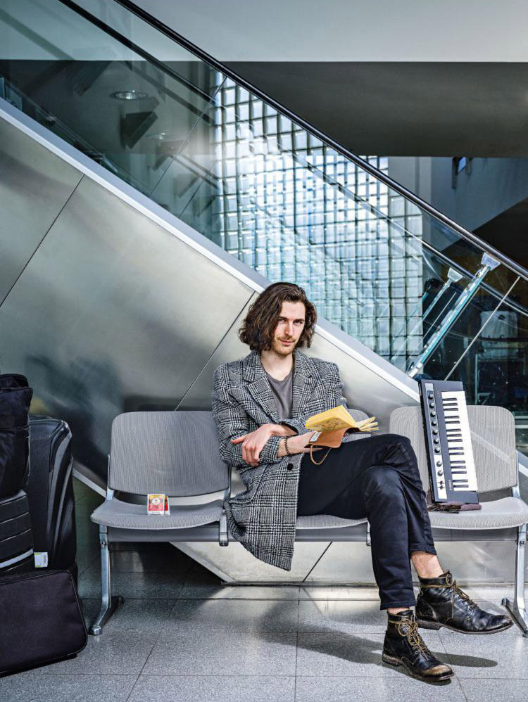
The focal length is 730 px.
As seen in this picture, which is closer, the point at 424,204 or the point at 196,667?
the point at 196,667

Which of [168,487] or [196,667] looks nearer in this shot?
[196,667]

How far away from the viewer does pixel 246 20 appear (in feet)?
20.0

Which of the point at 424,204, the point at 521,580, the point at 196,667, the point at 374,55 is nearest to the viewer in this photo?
the point at 196,667

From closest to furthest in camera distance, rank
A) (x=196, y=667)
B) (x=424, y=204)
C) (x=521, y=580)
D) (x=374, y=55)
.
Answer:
(x=196, y=667) → (x=521, y=580) → (x=424, y=204) → (x=374, y=55)

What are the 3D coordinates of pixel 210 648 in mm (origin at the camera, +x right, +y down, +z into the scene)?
(-196, 1080, 2660)

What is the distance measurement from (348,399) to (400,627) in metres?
1.34

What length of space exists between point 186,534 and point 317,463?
1.94ft

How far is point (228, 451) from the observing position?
2998 mm

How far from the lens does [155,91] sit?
153 inches

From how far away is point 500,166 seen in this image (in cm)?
1000

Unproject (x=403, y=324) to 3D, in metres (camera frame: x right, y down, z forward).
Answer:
(0.69, -0.13, 3.63)

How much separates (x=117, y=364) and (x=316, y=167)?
1.46m

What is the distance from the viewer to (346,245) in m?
3.77

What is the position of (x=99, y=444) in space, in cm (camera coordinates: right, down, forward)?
(-82, 46, 364)

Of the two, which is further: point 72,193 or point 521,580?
point 72,193

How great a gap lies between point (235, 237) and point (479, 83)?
3.83m

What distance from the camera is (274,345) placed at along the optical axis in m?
3.19

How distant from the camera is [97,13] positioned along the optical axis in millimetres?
4059

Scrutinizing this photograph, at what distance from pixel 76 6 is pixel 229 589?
10.4 ft

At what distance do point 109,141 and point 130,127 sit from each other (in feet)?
0.43

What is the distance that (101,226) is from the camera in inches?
145

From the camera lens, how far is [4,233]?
12.2ft
